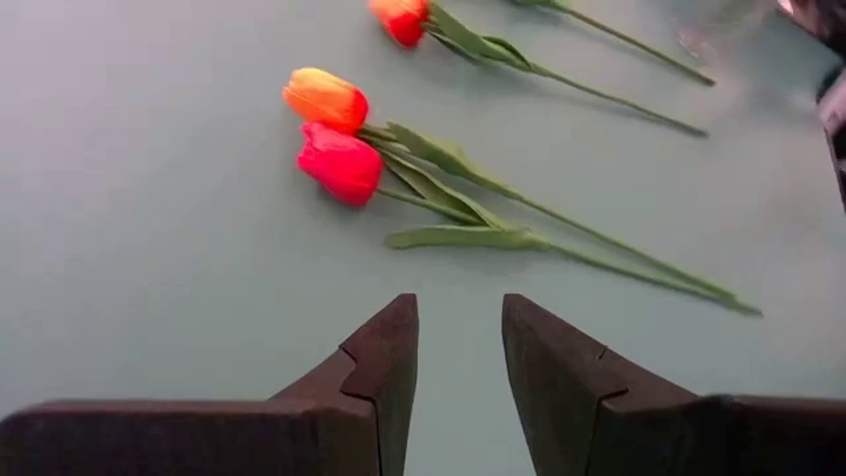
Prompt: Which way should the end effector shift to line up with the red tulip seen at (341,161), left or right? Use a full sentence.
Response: To bring the tool in line with the red tulip seen at (341,161), nudge it left.

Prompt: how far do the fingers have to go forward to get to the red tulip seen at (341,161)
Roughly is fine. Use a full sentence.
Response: The axial distance from the jaws to the red tulip seen at (341,161) is 5 inches.

